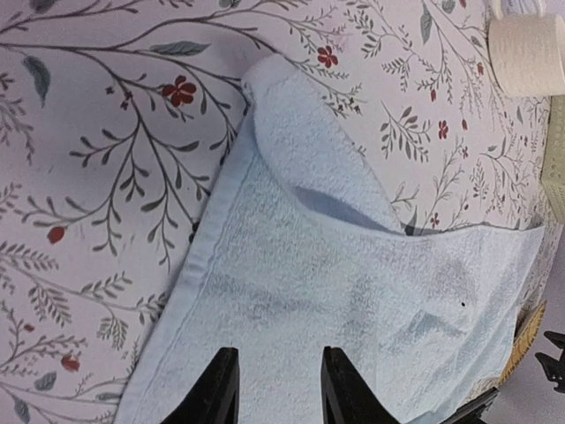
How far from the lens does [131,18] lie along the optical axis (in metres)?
0.115

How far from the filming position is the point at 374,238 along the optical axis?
0.206 m

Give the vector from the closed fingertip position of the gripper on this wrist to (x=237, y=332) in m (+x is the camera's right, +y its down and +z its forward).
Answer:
(-0.026, 0.026, 0.082)

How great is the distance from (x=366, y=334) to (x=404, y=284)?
0.052 m

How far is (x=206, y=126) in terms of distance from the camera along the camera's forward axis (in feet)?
0.472

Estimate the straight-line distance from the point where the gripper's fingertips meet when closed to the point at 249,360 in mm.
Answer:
105

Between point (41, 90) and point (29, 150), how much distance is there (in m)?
0.029

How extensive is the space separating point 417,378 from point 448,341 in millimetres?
60

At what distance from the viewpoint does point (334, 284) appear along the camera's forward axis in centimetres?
20.1

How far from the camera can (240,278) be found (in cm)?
16.9

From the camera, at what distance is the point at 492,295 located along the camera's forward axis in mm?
347

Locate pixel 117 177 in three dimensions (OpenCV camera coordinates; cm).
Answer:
(-7.8, -1.5, 13.0)

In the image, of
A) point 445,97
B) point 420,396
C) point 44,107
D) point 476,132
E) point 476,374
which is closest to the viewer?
point 44,107

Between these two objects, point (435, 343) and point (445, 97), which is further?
point (435, 343)

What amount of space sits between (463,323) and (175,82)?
0.398m

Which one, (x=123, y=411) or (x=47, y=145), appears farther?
(x=123, y=411)

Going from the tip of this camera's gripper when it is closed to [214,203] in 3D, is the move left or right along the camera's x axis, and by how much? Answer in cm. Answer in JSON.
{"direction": "left", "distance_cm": 3.3}

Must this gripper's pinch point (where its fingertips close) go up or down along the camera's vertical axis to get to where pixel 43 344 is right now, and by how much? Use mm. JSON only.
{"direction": "down", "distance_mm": 25}

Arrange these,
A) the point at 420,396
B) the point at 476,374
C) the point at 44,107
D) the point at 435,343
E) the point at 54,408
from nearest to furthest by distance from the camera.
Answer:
the point at 44,107 → the point at 54,408 → the point at 435,343 → the point at 420,396 → the point at 476,374

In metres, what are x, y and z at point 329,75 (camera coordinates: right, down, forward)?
(0.030, -0.080, 0.168)

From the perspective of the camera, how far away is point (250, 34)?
14.2 centimetres

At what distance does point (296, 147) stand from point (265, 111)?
0.093 feet

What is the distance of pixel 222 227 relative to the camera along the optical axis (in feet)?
0.514

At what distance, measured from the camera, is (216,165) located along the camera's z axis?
15.1cm

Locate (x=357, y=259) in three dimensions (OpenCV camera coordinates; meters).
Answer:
(0.055, 0.036, 0.203)

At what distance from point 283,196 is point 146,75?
0.098m

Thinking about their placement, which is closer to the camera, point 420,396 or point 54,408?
point 54,408
